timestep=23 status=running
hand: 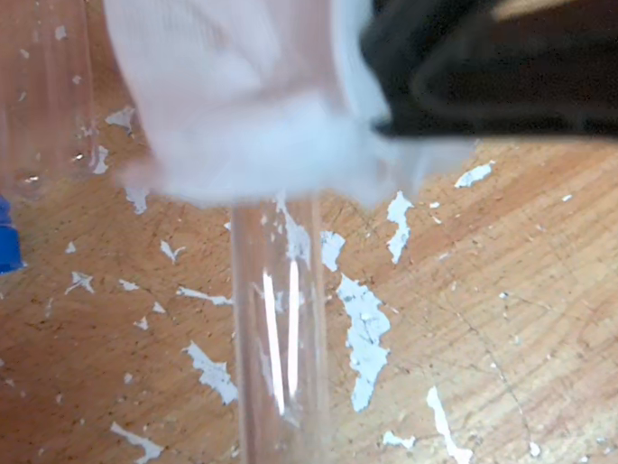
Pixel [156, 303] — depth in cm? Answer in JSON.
{"result_cm": 19.0}
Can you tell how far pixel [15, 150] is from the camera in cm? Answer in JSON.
{"result_cm": 19.1}
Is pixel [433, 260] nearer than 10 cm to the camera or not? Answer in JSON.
{"result": false}
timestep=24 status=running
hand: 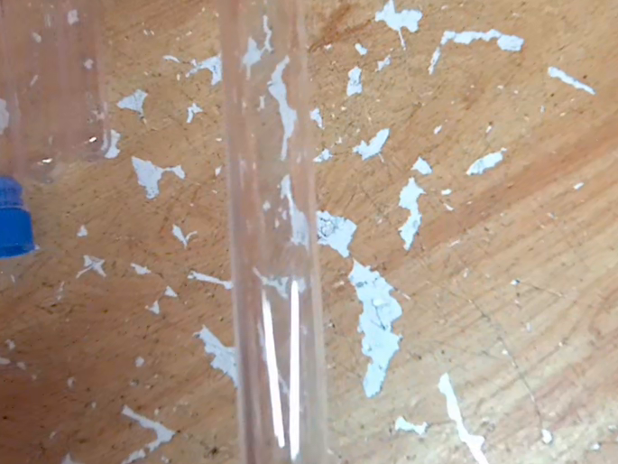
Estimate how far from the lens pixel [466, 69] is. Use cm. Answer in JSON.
{"result_cm": 21.9}
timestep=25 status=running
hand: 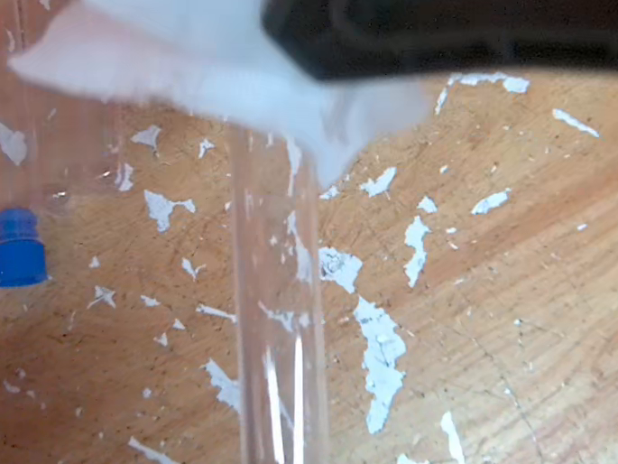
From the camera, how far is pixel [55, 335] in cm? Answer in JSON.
{"result_cm": 18.8}
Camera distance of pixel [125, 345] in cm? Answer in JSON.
{"result_cm": 19.0}
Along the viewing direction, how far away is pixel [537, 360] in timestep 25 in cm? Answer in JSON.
{"result_cm": 21.0}
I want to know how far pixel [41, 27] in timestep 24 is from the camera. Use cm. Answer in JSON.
{"result_cm": 19.5}
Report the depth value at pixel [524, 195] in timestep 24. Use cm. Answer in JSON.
{"result_cm": 21.4}
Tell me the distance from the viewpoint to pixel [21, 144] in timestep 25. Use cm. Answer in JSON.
{"result_cm": 19.6}
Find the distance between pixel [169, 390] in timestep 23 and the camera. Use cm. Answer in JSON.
{"result_cm": 18.7}
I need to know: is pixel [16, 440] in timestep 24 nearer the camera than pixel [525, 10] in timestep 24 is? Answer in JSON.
{"result": true}
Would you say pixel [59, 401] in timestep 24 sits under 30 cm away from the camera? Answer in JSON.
{"result": true}
